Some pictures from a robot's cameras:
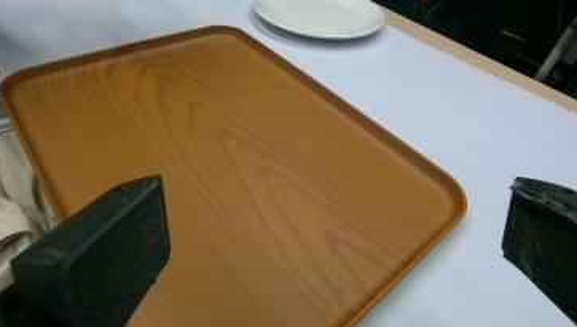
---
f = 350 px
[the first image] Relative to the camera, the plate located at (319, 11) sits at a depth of fifty-four centimetres.
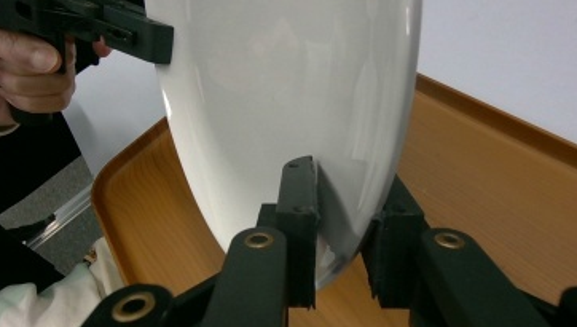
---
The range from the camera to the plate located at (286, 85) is twelve centimetres.
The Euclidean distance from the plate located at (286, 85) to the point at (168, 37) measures twelve centimetres.
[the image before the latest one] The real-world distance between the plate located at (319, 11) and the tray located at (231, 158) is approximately thirty-five centimetres.
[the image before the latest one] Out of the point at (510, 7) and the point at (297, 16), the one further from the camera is the point at (510, 7).
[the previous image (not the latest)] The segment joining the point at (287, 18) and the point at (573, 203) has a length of fifty centimetres.
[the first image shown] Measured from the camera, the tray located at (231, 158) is thirty centimetres away.
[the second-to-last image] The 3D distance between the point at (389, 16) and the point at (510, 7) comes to one hundred thirty-seven centimetres.
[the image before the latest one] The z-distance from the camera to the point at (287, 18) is fifty-two centimetres.
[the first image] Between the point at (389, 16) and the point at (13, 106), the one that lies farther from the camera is the point at (389, 16).
